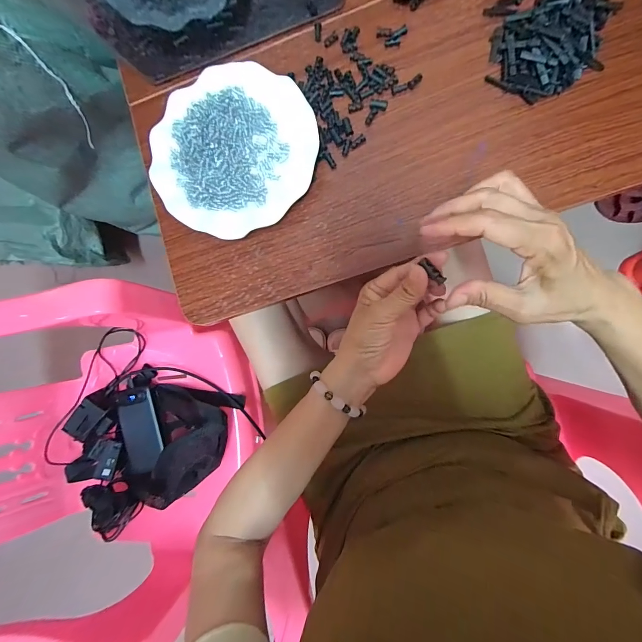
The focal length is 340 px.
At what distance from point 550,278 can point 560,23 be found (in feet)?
0.925

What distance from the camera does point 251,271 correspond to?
376 millimetres

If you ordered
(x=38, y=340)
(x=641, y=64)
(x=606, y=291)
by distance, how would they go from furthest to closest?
(x=38, y=340)
(x=641, y=64)
(x=606, y=291)

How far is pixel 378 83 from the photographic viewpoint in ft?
1.185

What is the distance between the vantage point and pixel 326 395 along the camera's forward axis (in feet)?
0.994

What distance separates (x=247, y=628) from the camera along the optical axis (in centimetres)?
26.4

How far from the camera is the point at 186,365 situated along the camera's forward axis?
59.4cm

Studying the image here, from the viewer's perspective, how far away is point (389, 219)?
0.357m

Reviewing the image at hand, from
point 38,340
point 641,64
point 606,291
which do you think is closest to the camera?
point 606,291

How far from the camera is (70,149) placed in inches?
20.56

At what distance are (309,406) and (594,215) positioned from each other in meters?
0.866

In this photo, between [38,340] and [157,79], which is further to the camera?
[38,340]

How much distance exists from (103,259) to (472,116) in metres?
0.757

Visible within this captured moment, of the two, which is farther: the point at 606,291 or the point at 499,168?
the point at 499,168

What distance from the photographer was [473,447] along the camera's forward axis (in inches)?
14.90

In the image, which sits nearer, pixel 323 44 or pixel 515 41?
pixel 515 41

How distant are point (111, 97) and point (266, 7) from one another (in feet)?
0.806

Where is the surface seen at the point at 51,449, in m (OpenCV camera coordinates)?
(-0.456, 0.218, 0.570)

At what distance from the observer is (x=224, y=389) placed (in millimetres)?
589

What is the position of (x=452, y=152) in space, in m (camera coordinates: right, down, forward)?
(0.136, -0.174, 0.347)

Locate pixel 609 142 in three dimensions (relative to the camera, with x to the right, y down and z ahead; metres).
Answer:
(0.280, -0.173, 0.327)

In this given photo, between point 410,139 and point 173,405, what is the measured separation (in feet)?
1.789

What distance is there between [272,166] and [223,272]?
0.422 feet
